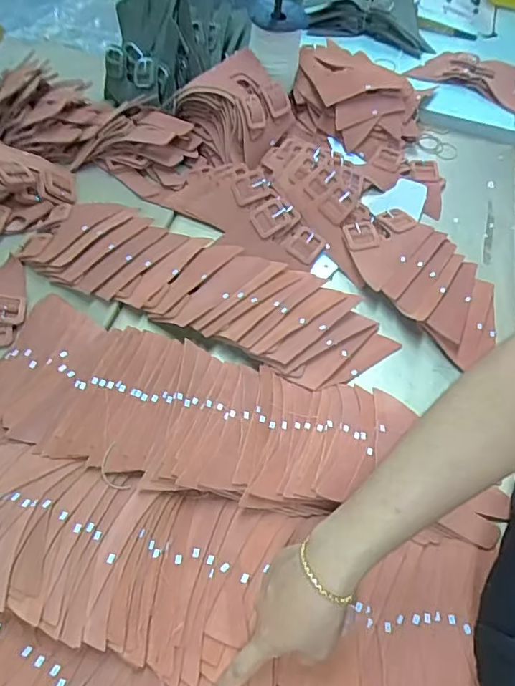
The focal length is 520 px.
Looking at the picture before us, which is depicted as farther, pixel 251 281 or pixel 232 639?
pixel 251 281

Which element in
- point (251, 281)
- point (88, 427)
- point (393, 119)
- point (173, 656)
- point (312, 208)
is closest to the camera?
point (173, 656)

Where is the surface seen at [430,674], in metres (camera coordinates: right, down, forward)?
(0.153, 0.294, 0.458)

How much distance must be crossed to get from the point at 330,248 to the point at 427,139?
0.344 metres

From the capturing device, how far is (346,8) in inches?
41.35

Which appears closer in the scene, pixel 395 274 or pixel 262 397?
pixel 262 397

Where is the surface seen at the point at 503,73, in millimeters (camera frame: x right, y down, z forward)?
(487, -535, 1026)

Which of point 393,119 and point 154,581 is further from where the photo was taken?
point 393,119

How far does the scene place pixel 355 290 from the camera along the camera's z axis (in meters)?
0.743

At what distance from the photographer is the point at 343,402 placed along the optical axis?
0.596 metres

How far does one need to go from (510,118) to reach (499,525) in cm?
76.3

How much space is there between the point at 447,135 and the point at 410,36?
27.6 centimetres

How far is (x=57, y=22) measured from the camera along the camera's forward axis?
106.8 cm

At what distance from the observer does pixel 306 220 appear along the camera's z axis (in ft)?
2.513

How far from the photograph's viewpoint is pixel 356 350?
0.665m

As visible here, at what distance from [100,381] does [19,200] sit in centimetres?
34.4

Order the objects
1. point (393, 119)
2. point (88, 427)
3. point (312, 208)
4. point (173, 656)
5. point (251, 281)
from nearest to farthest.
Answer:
1. point (173, 656)
2. point (88, 427)
3. point (251, 281)
4. point (312, 208)
5. point (393, 119)

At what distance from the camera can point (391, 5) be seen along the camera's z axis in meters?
1.041

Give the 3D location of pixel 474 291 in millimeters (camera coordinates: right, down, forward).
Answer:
(304, -73, 724)

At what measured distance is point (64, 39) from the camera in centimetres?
105.1

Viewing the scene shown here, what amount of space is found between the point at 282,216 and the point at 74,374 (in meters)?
0.369

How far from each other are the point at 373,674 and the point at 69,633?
26.0cm

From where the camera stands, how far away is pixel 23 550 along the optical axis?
46.0 cm
